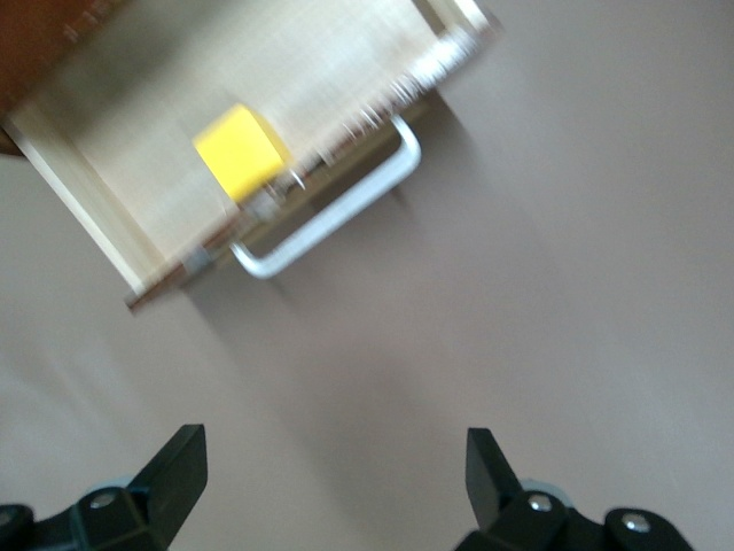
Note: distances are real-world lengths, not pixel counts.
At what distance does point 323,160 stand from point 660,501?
502 mm

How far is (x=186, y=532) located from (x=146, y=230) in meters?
0.40

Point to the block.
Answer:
[239,149]

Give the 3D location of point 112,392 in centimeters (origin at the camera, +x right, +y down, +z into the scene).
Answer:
(-31.5, 14.1, 54.0)

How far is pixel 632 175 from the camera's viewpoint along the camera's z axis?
0.44 m

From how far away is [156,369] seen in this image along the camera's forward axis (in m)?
0.53

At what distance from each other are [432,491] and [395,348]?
0.17 m

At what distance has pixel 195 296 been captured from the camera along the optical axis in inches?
20.22

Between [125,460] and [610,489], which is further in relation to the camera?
[125,460]

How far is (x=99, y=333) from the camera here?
0.53m

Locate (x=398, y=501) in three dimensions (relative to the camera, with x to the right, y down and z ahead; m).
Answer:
(0.033, 0.259, 0.511)

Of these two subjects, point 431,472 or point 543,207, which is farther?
point 431,472

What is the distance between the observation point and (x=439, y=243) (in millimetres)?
475

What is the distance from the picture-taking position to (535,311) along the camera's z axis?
18.51 inches

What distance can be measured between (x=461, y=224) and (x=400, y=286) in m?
0.09

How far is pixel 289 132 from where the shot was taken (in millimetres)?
359

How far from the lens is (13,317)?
546mm

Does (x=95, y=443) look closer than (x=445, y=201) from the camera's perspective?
No
